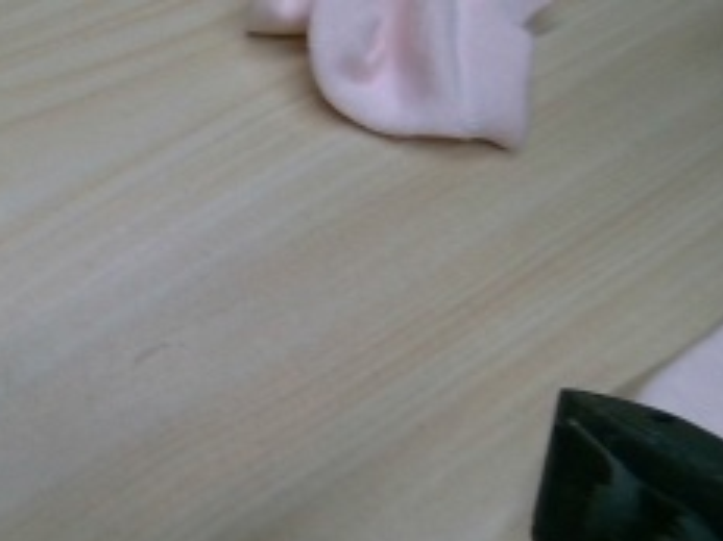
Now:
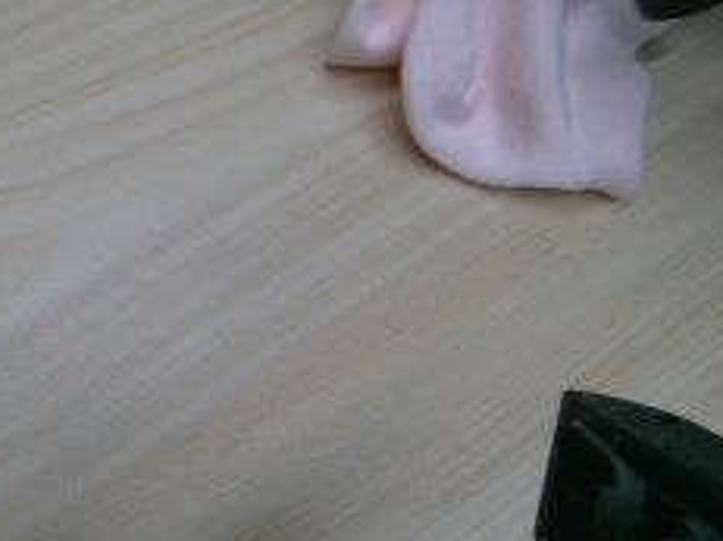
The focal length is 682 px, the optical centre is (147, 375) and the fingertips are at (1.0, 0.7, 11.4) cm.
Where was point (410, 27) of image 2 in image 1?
out of view
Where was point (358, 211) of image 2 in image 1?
[270, 156]
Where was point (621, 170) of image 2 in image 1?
[507, 121]
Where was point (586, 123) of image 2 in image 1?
[474, 78]
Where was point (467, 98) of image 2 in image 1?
[370, 58]
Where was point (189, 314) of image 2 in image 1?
[115, 239]
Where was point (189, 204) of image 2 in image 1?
[118, 149]
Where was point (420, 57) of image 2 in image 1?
[323, 20]
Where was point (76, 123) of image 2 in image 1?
[20, 80]
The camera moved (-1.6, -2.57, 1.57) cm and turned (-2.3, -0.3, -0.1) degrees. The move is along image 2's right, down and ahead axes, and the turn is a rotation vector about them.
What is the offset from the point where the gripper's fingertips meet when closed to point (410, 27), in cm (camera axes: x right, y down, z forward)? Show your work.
Same point in image 1: out of view, so can't triangulate
Depth by eye ~ 15.6 cm
Right of the camera ~ 6.1 cm
Down from the camera ~ -8.1 cm
Offset = (right, down, depth) - fingertips = (6.1, -8.1, 15.6) - (1.0, 0.7, 11.4) = (5.1, -8.8, 4.2) cm
Would closing now pinch that exact spot? no
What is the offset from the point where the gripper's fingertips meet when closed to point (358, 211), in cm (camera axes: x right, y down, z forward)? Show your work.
Same point in image 1: (270, 156)
Lens distortion: small
With the camera's turn undone = (270, 156) rotated by (2.3, 0.3, 0.1) degrees = (276, 125)
Shift in y = 125 - 211 = -86 px
Pixels from centre = 125 - 375 = -250 px
Depth = (focal length * move down - pixels from centre * move ahead) / shift = (682 * (-2.57) - (-250) * 1.57) / (-86) = (-1752.74 - (-392.5)) / (-86) = -1360.24 / (-86) = 15.8 cm
Right of the camera = (x - centre x) * depth / focal length = (358 - 147) * 15.8 / 682 = 4.9 cm
Down from the camera = (y - centre y) * depth / focal length = (211 - 375) * 15.8 / 682 = -3.8 cm
Offset = (right, down, depth) - fingertips = (4.9, -3.8, 15.8) - (1.0, 0.7, 11.4) = (3.9, -4.5, 4.4) cm
Would closing now pinch that exact spot? no
